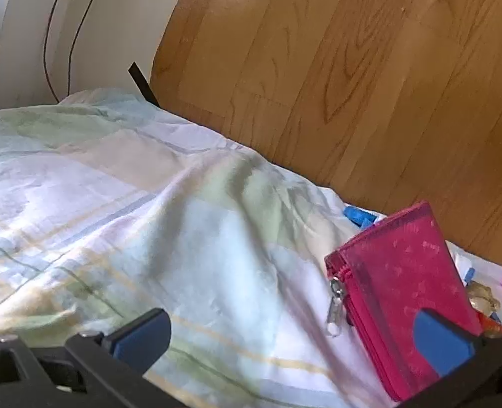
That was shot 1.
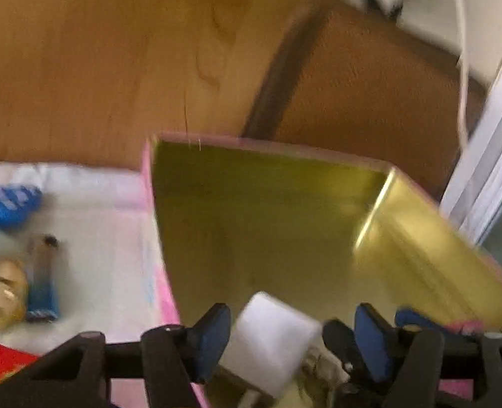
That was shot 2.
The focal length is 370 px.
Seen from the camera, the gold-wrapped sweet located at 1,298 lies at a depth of 19 cm.
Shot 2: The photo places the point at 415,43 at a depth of 41 cm.
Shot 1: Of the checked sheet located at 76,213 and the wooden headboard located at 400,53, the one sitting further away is the wooden headboard.
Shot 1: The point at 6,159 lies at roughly 28 cm from the camera.
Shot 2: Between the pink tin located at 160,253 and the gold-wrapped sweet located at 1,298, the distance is 11 cm.
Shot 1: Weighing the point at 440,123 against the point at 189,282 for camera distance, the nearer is the point at 189,282.
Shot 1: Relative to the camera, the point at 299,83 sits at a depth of 49 cm.
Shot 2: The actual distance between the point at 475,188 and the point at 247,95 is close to 40 cm.
